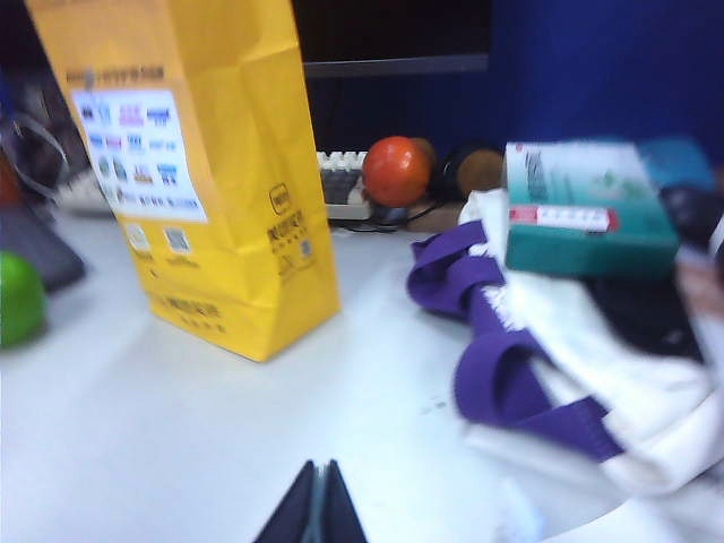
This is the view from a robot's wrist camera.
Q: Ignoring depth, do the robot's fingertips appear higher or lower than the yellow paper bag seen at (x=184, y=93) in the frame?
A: Lower.
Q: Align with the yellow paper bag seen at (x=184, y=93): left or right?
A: Left.
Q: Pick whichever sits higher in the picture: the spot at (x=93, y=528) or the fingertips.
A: The fingertips.
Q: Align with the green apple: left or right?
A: Left.
